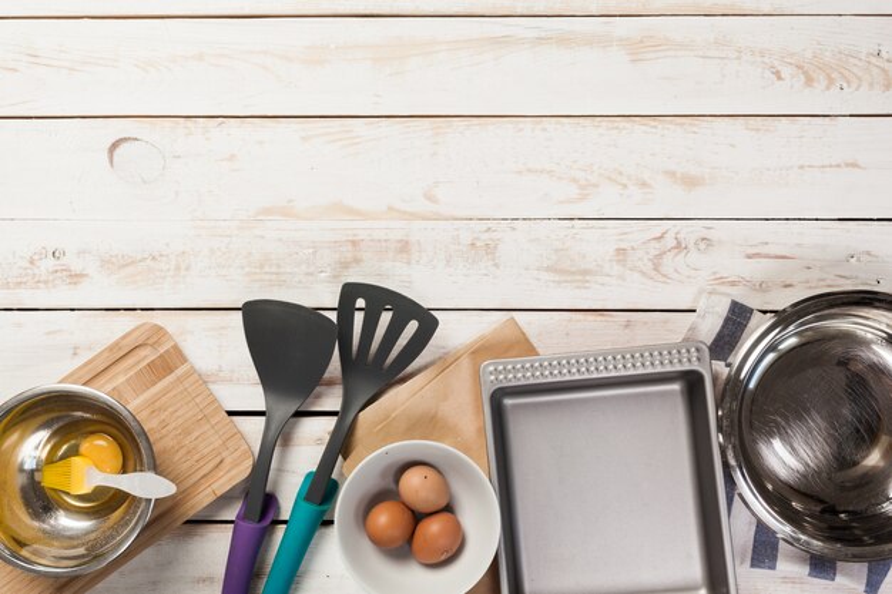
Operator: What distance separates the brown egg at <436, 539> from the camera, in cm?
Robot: 118.6
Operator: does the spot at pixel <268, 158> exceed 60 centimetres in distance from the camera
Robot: Yes
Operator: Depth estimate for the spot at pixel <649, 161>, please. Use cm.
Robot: 129.7
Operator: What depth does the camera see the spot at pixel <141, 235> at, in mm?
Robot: 1295
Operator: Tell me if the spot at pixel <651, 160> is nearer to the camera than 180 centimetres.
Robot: Yes
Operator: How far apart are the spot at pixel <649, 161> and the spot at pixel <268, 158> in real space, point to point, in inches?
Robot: 15.0
